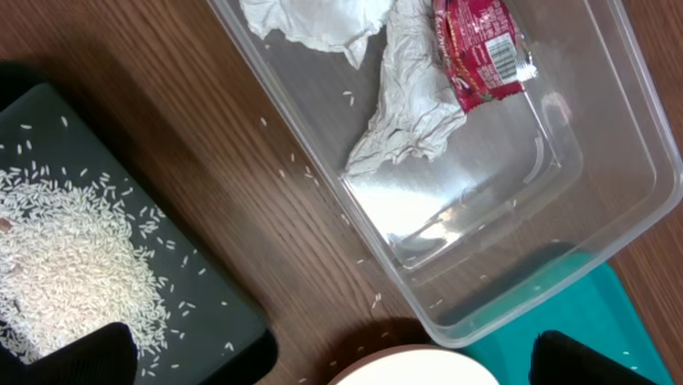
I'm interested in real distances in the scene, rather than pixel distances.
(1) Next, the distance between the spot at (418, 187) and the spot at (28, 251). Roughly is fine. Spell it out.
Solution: two hundred ninety-seven millimetres
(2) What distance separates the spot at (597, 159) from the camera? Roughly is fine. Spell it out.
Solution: three hundred thirty-two millimetres
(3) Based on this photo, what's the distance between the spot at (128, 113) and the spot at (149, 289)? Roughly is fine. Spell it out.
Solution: one hundred thirty-three millimetres
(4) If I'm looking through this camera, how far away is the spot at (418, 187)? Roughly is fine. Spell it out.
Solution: three hundred thirty-four millimetres
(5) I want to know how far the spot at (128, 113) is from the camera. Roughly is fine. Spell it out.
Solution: two hundred ninety-six millimetres
